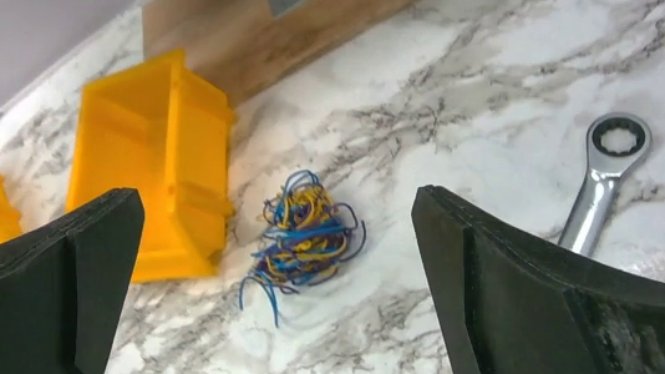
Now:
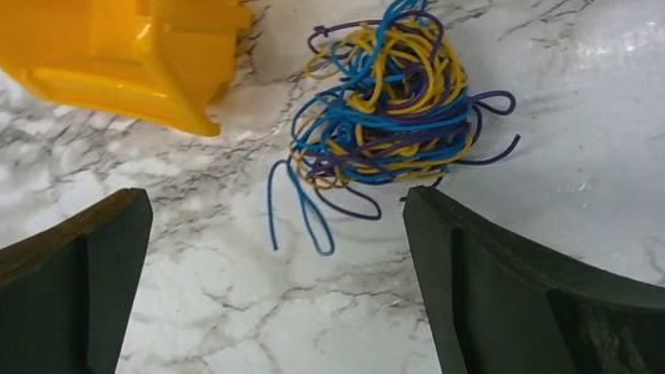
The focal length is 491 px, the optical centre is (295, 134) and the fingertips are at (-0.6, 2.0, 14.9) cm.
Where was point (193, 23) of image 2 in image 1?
[198, 200]
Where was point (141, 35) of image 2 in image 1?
[169, 209]
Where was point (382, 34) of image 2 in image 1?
[288, 190]
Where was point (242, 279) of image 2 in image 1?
out of view
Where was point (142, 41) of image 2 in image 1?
[170, 207]
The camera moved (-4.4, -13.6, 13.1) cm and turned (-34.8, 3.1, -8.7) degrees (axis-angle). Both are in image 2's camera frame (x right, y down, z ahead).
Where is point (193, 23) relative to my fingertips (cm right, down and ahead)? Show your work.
Same point in image 1: (198, 200)
Lens distortion: small
Corrected for the turn = (198, 200) rotated by (34.8, -3.1, 8.7) degrees = (171, -139)
Disparity in y = -139 - 23 = -162 px
Pixels from centre = -139 - 134 = -273 px
Depth = (focal length · move down - pixels from centre · move ahead) / disparity = (491 · (-13.6) - (-273) · 13.1) / (-162) = (-6677.6 - (-3576.3)) / (-162) = -3101.3 / (-162) = 19.1 cm
Right of the camera = (x - centre x) · depth / focal length = (193 - 295) · 19.1 / 491 = -4.0 cm
Down from the camera = (y - centre y) · depth / focal length = (23 - 134) · 19.1 / 491 = -4.3 cm
Offset = (right, down, depth) - fingertips = (-4.0, -4.3, 19.1) - (-0.6, 2.0, 14.9) = (-3.4, -6.3, 4.2) cm
Would the fingertips close on that exact spot? no
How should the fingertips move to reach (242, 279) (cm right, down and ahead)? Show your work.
Same point in image 1: out of view, so can't triangulate
Depth by eye ≈ 25.9 cm
Right of the camera = (x - centre x) · depth / focal length = (242 - 295) · 25.9 / 491 = -2.8 cm
Down from the camera = (y - centre y) · depth / focal length = (279 - 134) · 25.9 / 491 = 7.6 cm
Offset = (right, down, depth) - fingertips = (-2.8, 7.6, 25.9) - (-0.6, 2.0, 14.9) = (-2.2, 5.6, 11.0) cm
Would the fingertips close on that exact spot? no
